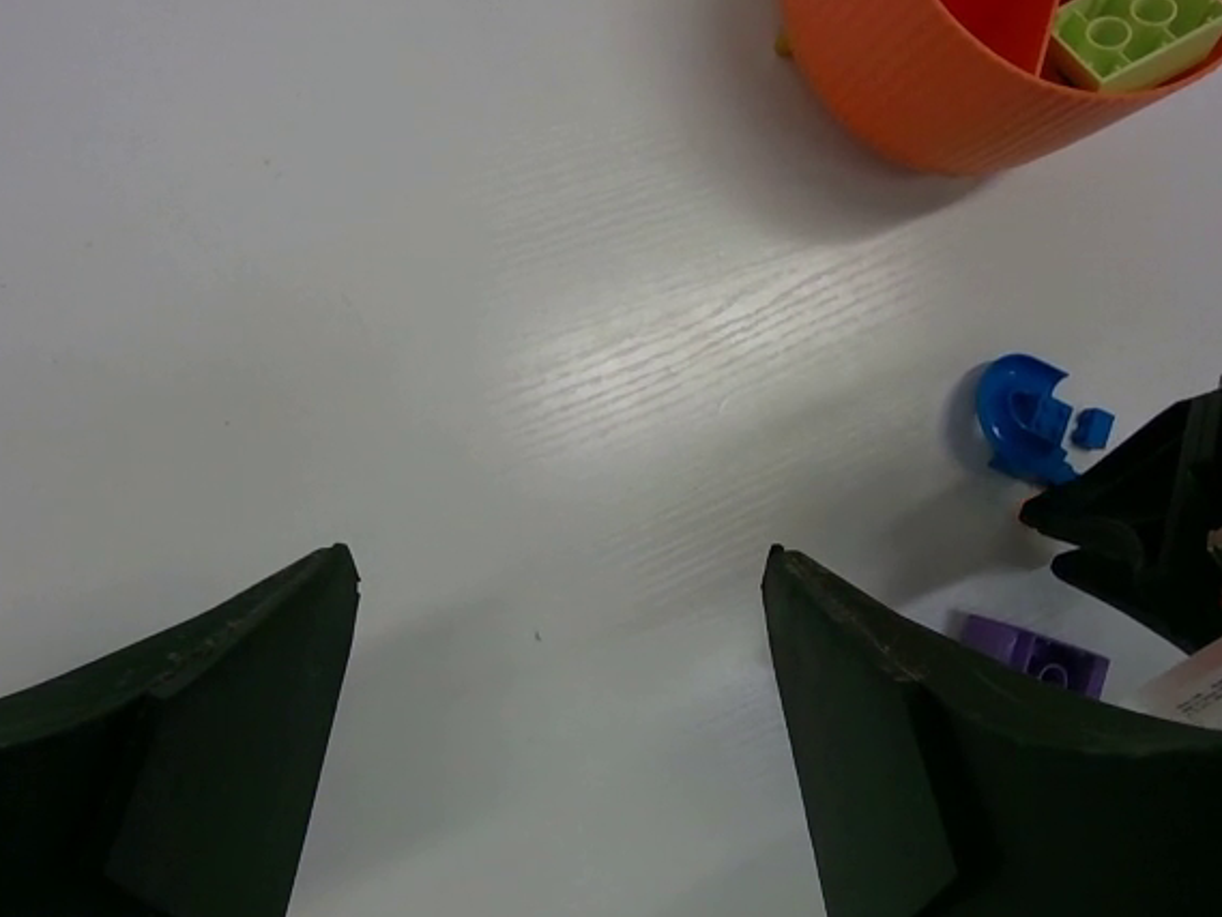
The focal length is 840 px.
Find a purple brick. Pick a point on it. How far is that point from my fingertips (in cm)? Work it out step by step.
Where the fingertips would meet: at (556, 570), depth ≈ 14.9 cm
Purple brick: at (1066, 666), depth ≈ 33.4 cm
Ahead = object depth - fingertip depth = 33.4 - 14.9 = 18.5 cm
Right of the fingertips ≈ 19.6 cm
Down from the fingertips ≈ 6.2 cm
Distance = sqrt(ahead^2 + right^2 + down^2) = sqrt(18.5^2 + 19.6^2 + 6.2^2) = 27.7 cm
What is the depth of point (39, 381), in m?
0.281
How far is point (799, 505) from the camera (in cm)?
33.2
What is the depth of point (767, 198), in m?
0.331
